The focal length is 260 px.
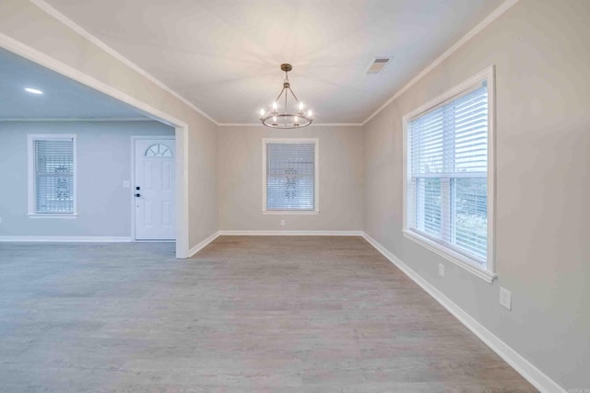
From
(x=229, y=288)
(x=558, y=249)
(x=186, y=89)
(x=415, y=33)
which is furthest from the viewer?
(x=186, y=89)

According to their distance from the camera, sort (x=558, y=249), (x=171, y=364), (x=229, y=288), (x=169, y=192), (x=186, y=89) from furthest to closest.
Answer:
1. (x=169, y=192)
2. (x=186, y=89)
3. (x=229, y=288)
4. (x=171, y=364)
5. (x=558, y=249)

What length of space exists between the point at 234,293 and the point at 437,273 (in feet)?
7.39

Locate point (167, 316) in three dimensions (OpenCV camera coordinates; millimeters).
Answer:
(-1214, 1140, 2479)

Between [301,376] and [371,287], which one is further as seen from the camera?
[371,287]

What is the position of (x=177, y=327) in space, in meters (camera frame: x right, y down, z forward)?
(-1.03, 1.15, 2.29)

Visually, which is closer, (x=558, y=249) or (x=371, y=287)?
(x=558, y=249)

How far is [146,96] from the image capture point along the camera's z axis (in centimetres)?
318

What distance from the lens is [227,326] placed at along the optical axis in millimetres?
2312

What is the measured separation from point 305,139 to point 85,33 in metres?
4.23

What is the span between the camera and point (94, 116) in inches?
202

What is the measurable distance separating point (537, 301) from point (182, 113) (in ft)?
15.1

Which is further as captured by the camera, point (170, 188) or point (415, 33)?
point (170, 188)

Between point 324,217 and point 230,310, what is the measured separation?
3767 millimetres

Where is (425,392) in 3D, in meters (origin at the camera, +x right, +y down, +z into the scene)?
(0.79, 1.19, 1.58)

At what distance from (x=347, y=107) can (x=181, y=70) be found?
274 centimetres

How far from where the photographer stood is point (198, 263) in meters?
4.03

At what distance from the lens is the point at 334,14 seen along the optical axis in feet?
6.57

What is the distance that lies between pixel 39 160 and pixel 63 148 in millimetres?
557

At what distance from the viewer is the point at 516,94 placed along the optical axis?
70.6 inches

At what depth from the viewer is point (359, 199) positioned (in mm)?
6035

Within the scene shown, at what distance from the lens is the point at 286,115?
295 centimetres

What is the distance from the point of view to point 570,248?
145 cm
